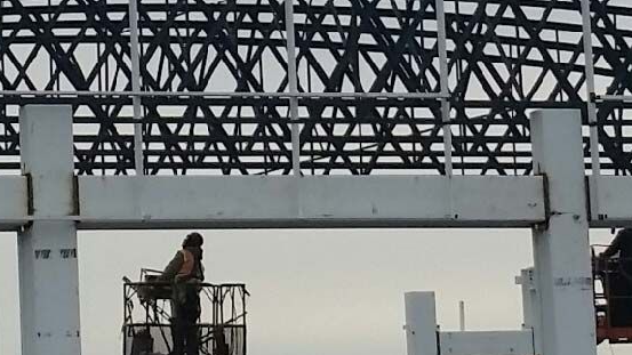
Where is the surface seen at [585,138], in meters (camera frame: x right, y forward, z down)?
(4.50, 35.86, -0.65)

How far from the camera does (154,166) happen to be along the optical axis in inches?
1520

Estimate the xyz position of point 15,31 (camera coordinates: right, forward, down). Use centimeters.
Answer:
(-532, 3783, -259)

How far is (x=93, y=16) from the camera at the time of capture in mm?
34079

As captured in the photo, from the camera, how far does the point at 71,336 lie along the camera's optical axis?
2441 centimetres

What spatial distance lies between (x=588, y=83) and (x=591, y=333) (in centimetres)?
333

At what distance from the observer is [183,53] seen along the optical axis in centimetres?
3277

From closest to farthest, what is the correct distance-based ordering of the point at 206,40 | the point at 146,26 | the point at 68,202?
the point at 68,202
the point at 206,40
the point at 146,26

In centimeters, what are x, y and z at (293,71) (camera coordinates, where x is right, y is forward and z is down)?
(-28, 2635, -131)

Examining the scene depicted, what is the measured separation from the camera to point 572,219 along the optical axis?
2644cm

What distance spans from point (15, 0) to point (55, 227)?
1096cm

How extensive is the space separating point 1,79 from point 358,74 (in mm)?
8083

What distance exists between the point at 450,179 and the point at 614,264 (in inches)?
284

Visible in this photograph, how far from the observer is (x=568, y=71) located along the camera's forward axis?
37.4 metres

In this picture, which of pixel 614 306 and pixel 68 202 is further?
pixel 614 306

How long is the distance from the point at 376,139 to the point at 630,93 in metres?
6.67

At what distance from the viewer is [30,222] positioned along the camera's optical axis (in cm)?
2472

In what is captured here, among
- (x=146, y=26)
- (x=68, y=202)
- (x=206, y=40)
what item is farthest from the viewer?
(x=146, y=26)

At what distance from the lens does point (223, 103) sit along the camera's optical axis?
26.9 m

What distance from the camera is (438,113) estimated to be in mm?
31544

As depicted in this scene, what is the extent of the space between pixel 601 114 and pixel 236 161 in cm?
639

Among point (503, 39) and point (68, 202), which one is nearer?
point (68, 202)

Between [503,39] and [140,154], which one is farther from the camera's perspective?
[503,39]
